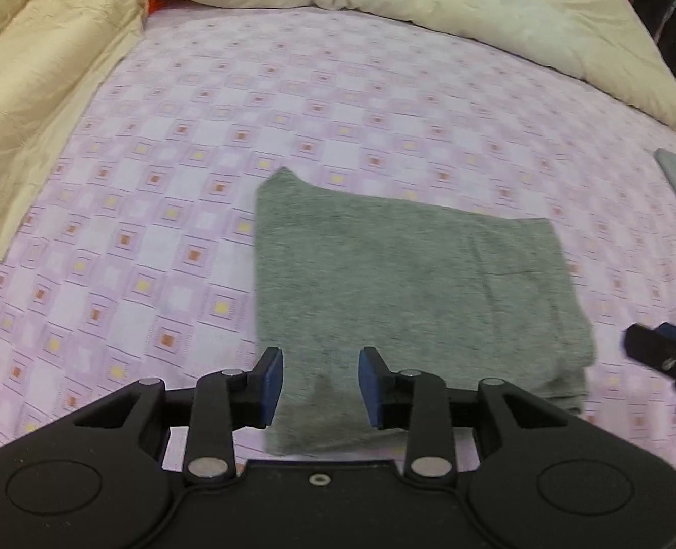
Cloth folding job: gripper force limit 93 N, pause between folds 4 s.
(1) Estimate the distance from the camera to point [190, 111]. Tell me briefly.
Solution: I'd estimate 37.9 cm.
(2) What's the depth to point [311, 334]? Tell me briefly.
Solution: About 23.7 cm from the camera.
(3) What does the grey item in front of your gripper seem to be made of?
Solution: It seems to be made of soft fabric.
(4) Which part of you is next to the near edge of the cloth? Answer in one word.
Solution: Gripper
(5) how much deeper in the frame is the purple patterned bedsheet at pixel [216, 104] than point [593, 382]
Tell me briefly.
Solution: Looks like 12.0 cm.
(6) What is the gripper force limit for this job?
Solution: The gripper force limit is 93 N.
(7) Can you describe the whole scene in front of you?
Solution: A grey piece of cloth lies on a light sheet patterned with purple, orange and yellow squares. Cream-coloured padded fabric runs along the far and left edges. Your black two-fingered gripper is at the bottom of the view.
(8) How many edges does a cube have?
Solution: Twelve edges
